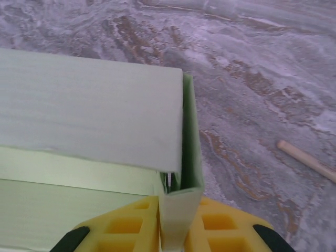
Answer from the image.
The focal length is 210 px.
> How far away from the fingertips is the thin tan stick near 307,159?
185mm.
